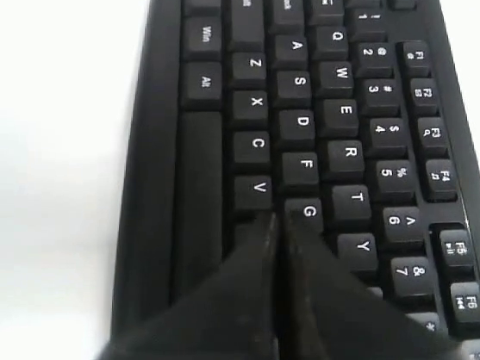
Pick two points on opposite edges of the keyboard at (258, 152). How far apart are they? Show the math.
Actual span ≈ 14.4 cm
Opposite edges: (130, 141), (478, 173)
Span in pixels = √((478 − 130)² + (173 − 141)²) = 349 px
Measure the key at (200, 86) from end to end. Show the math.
Actual span ≈ 1.8 cm
Opposite edges: (180, 86), (221, 86)
Span in pixels = 221 − 180 = 41 px
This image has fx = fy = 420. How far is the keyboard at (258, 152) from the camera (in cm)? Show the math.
Depth = focal length × actual span ÷ span in pixels = 420 × 14.4 ÷ 349 = 17.3 cm
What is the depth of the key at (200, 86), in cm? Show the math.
Depth = focal length × actual span ÷ span in pixels = 420 × 1.8 ÷ 41 = 18.4 cm
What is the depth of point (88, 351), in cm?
15.2
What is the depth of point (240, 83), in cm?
18.1
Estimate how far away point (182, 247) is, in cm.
15.4
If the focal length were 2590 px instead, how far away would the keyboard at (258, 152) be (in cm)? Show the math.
Depth = focal length × actual span ÷ span in pixels = 2590 × 14.4 ÷ 349 = 106.9 cm
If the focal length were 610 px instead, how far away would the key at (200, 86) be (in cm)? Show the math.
Depth = focal length × actual span ÷ span in pixels = 610 × 1.8 ÷ 41 = 26.8 cm
